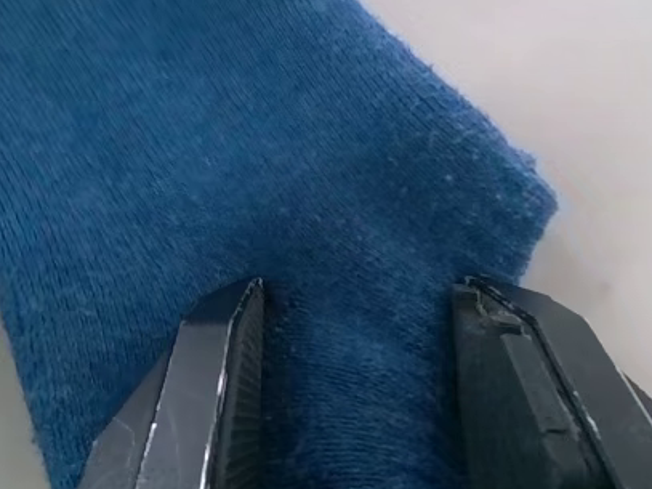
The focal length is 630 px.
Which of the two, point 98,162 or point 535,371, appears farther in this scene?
point 98,162

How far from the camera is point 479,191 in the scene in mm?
100

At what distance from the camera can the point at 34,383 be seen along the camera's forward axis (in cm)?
8.5

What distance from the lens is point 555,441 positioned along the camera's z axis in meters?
0.064

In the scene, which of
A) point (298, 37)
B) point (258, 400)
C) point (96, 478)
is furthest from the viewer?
point (298, 37)

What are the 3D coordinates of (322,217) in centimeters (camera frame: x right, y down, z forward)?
(-0.1, -0.4, 10.2)

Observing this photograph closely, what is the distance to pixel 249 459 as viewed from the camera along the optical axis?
0.074 m

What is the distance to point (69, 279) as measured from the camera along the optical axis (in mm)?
91

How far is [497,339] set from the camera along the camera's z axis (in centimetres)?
7.7

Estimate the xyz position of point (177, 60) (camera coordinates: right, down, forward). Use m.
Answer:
(-0.027, -0.033, 0.113)

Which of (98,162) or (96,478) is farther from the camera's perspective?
(98,162)

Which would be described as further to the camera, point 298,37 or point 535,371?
point 298,37

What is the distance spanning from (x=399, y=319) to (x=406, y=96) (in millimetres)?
37

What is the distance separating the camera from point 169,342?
90 millimetres

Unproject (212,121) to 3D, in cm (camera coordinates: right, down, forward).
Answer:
(-2.0, -2.1, 10.8)

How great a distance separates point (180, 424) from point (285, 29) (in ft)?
0.248

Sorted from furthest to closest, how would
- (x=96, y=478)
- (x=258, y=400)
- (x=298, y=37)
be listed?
1. (x=298, y=37)
2. (x=258, y=400)
3. (x=96, y=478)

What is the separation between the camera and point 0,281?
0.091 metres

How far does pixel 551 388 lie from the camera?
6.9cm

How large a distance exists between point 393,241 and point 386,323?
0.013 metres

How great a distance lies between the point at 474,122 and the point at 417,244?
0.072ft

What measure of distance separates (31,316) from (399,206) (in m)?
0.058

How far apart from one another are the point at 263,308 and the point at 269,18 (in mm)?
55
